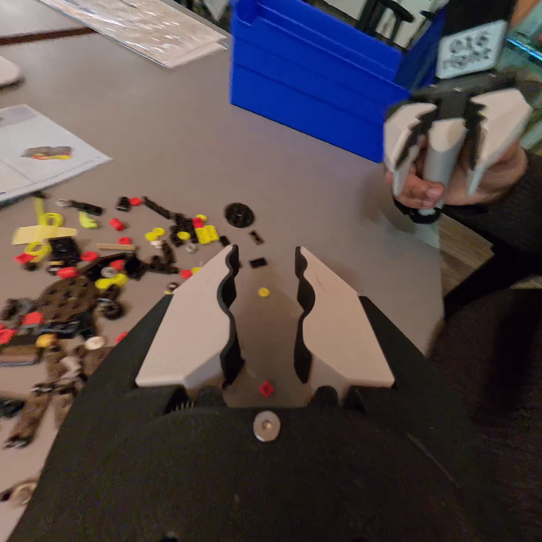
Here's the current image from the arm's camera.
Query: Is the spot at pixel column 172, row 313 or is the spot at pixel column 445, row 360 the farther one from the camera?
Result: spot at pixel column 445, row 360
Query: Let me know the depth of the spot at pixel column 401, row 354. Answer in cm. Number only.
Result: 7.0
Query: how far is it the spot at pixel column 461, row 258 to the spot at pixel column 445, row 360
Answer in cm. Number only.
Result: 188.3
